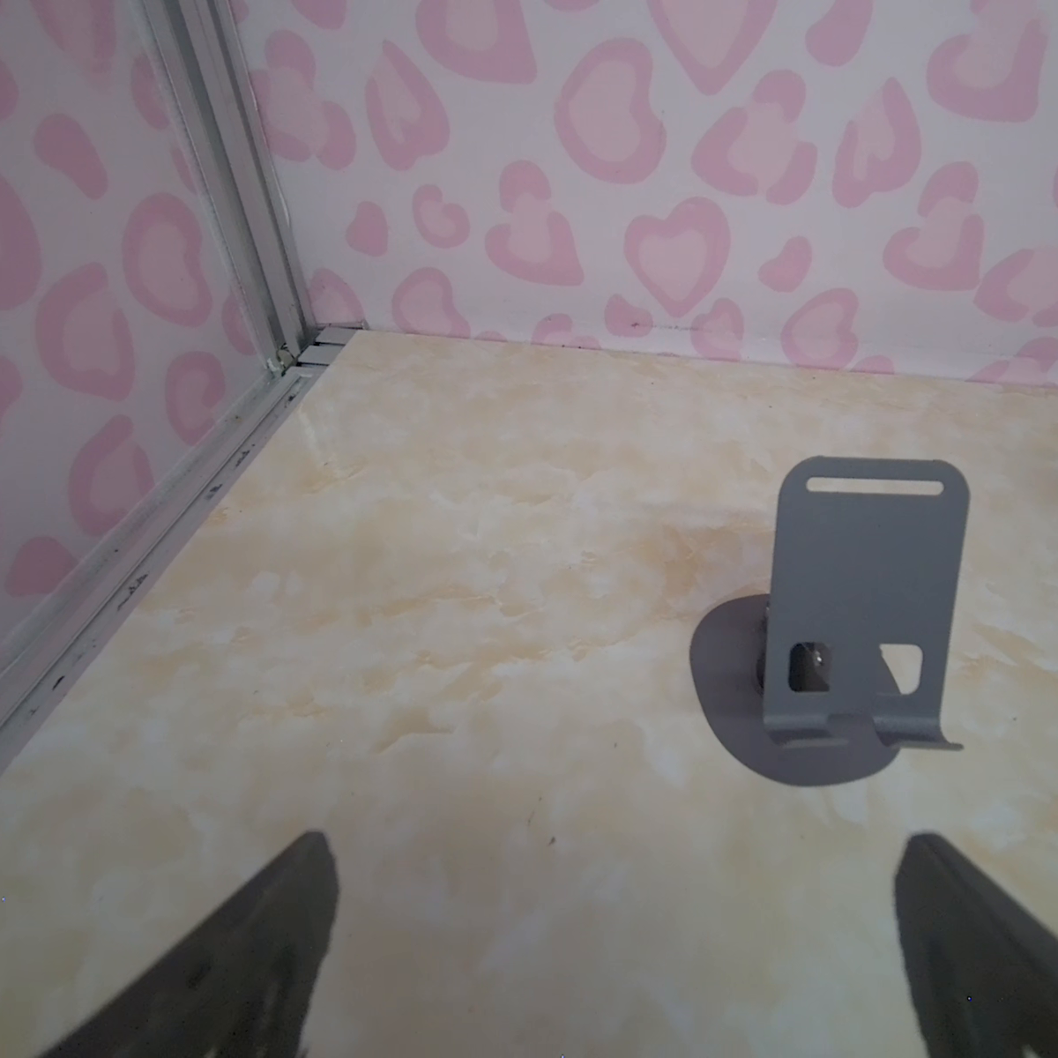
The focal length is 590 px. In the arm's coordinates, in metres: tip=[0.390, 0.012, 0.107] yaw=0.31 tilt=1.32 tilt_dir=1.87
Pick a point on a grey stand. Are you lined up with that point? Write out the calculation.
Grey stand: at (862, 605)
Going straight down, the gripper lands at: (594, 1021)
Error right in the image ≈ 0.077 m
Error up in the image ≈ 0.082 m
Image right, in the arm's axes = (cos(yaw), sin(yaw)) = (cos(0.31), sin(0.31)) = (0.952, 0.305)
Image up, in the arm's axes = (-sin(yaw), cos(yaw)) = (-0.305, 0.952)
Move = error right × image right + error up × image up = 0.077 × (0.952, 0.305) + 0.082 × (-0.305, 0.952) = (0.048, 0.102) m
Goal = tip + move = (0.390, 0.012) + (0.048, 0.102) = (0.438, 0.114) m
Distance to move = √(0.048² + 0.102²) = 0.113 m
Lined up (within 0.02 m)? 0.113 ≥ 0.02, so no
